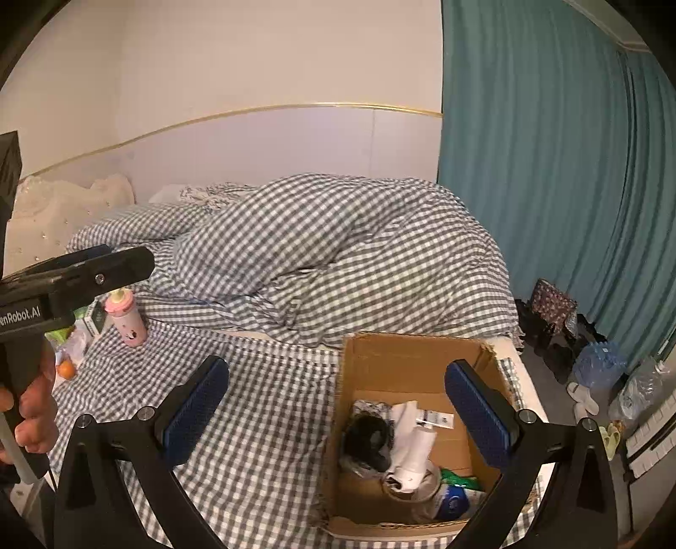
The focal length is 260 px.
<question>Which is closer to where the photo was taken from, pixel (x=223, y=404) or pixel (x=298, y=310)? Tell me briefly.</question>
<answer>The nearer one is pixel (x=223, y=404).</answer>
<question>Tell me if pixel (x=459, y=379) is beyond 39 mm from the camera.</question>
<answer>yes</answer>
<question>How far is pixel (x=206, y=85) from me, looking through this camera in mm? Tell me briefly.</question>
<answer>Depth: 999 mm.</answer>
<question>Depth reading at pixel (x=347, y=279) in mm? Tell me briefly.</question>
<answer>The depth is 496 mm.</answer>
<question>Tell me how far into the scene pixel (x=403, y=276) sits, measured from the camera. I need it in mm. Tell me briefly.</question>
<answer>Pixel (x=403, y=276) sits about 479 mm away.</answer>
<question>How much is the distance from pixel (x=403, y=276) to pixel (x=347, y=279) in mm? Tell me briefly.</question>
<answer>My estimate is 105 mm.</answer>
